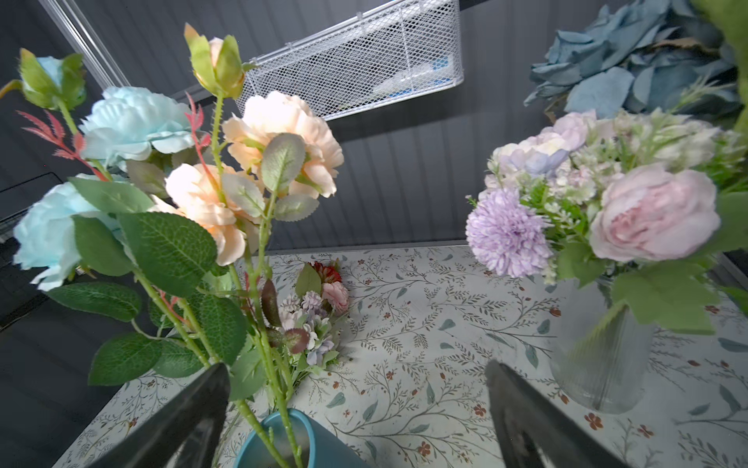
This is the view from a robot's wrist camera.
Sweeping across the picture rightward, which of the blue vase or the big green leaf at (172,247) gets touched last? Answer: The blue vase
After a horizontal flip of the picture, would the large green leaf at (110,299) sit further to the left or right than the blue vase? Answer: Right
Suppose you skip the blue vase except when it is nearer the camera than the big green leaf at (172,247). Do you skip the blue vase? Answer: Yes
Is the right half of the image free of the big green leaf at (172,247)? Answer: Yes
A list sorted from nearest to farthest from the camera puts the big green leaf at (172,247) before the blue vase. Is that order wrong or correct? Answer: Correct
